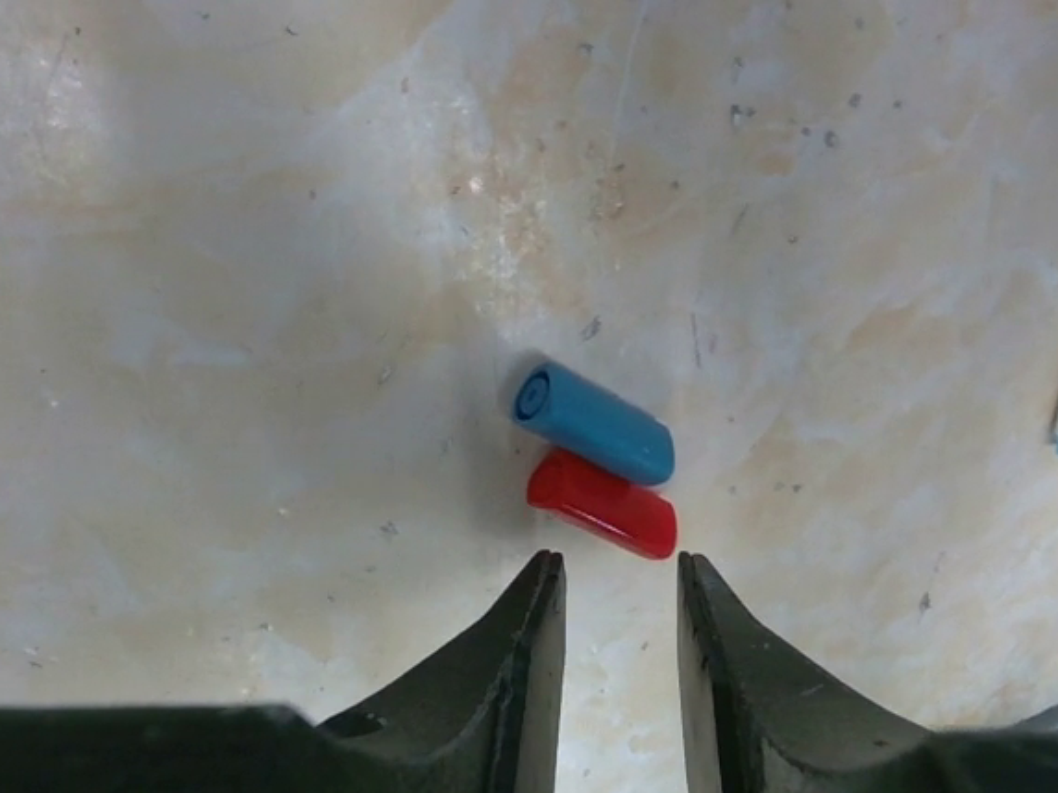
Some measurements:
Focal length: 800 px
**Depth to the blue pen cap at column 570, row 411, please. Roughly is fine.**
0.14 metres

